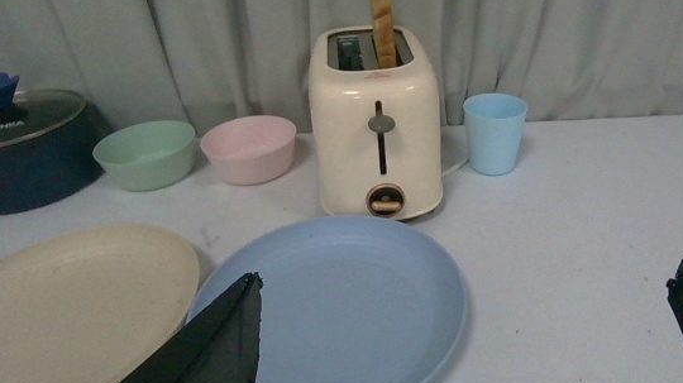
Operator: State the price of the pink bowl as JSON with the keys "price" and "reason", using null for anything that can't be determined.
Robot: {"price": null, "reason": "The price can't be told from the photo."}
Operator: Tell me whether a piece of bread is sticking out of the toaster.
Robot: Yes, a piece of bread is sticking up out of the toaster.
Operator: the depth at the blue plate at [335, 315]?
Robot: 0.433 m
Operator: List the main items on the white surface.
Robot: Toaster with bread, two bowls, cup, two plates, lidded pot
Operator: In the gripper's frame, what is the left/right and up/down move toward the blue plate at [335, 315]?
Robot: Left 0.069 m, down 0.261 m
